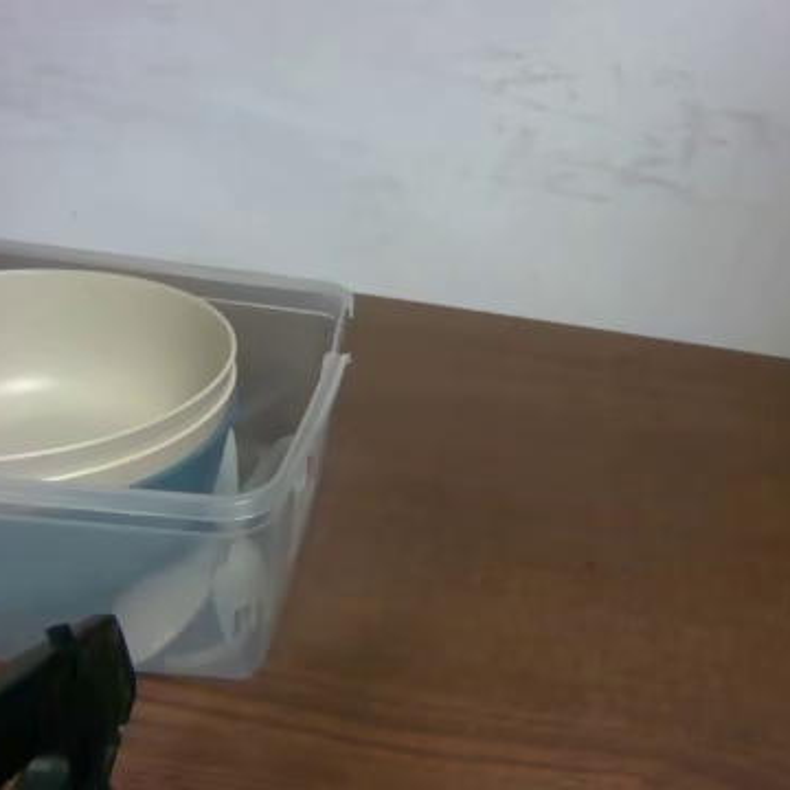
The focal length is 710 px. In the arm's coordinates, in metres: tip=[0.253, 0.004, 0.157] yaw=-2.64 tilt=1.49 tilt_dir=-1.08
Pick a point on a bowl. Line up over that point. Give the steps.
Bowl: pixel (29, 371)
Where the gripper would land: below the picture
Error right in the picture: about -0.211 m
Error up in the picture: about 0.247 m
Picture right, in the arm's axes = (cos(yaw), sin(yaw)) = (cos(-2.64), sin(-2.64)) = (-0.877, -0.481)
Picture up, in the arm's axes = (-sin(yaw), cos(yaw)) = (0.481, -0.877)
Move = error right * picture right + error up * picture up = -0.211 * (-0.877, -0.481) + 0.247 * (0.481, -0.877) = (0.304, -0.115) m
Goal = tip + move = (0.253, 0.004) + (0.304, -0.115) = (0.557, -0.111) m
Distance to move = sqrt(0.304^2 + (-0.115)^2) = 0.325 m
Lined up to begin with (within 0.02 m)? 0.325 >= 0.02, so no
